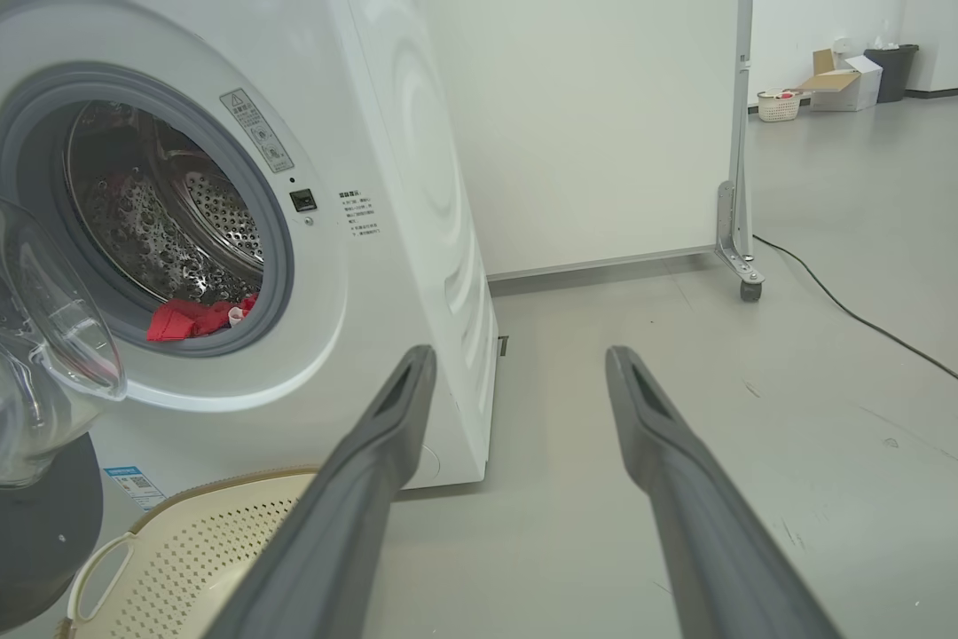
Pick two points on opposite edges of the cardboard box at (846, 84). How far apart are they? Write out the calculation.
Real size ≈ 33.3 cm
Opposite edges: (810, 78), (878, 90)
Apparent size = √((878 − 810)² + (90 − 78)²) = 69 px
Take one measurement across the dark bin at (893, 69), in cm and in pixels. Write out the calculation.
Real size ≈ 24.9 cm
Opposite edges: (891, 49), (897, 100)
Apparent size = √((897 − 891)² + (100 − 49)²) = 51 px
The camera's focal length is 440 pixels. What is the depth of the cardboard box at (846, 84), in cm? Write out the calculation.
Depth = focal length × real size / apparent size = 440 × 33.3 / 69 = 212.3 cm
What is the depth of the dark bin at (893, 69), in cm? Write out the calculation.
Depth = focal length × real size / apparent size = 440 × 24.9 / 51 = 214.8 cm
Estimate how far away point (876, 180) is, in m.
1.37
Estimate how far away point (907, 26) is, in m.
2.07
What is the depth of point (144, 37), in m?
0.35
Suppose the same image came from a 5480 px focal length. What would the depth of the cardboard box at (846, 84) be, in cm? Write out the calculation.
Depth = focal length × real size / apparent size = 5480 × 33.3 / 69 = 2644.7 cm
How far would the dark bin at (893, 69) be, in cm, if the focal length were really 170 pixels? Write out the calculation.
Depth = focal length × real size / apparent size = 170 × 24.9 / 51 = 83.0 cm
